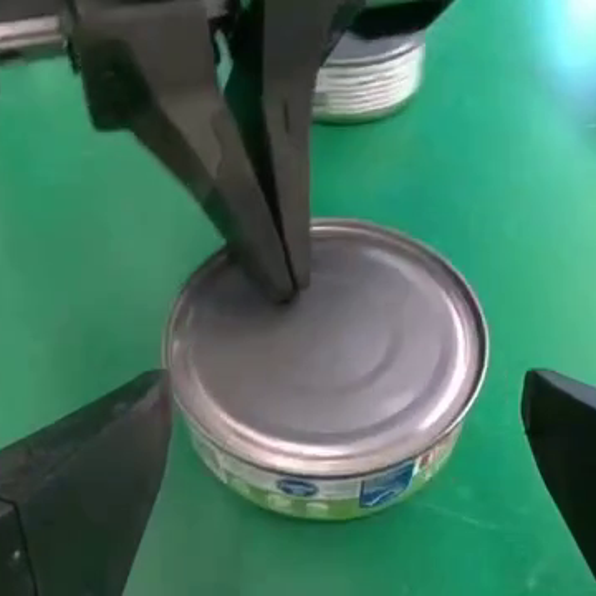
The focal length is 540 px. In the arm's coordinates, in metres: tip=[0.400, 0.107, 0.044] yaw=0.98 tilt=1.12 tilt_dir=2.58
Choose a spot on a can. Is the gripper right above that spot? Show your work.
Can: at (326, 368)
Spot straight below the gripper: (349, 439)
Gap right in the picture ≈ -0.004 m
Gap up in the picture ≈ 0.020 m
Picture right, in the arm's axes = (cos(yaw), sin(yaw)) = (cos(0.98), sin(0.98)) = (0.557, 0.830)
Picture up, in the arm's axes = (-sin(yaw), cos(yaw)) = (-0.830, 0.557)
Move = gap right × picture right + gap up × picture up = -0.004 × (0.557, 0.830) + 0.020 × (-0.830, 0.557) = (-0.019, 0.008) m
Goal = tip + move = (0.400, 0.107) + (-0.019, 0.008) = (0.381, 0.115) m
Distance to move = √((-0.019)² + 0.008²) = 0.021 m
Lined up (within 0.02 m)? 0.021 ≥ 0.02, so no
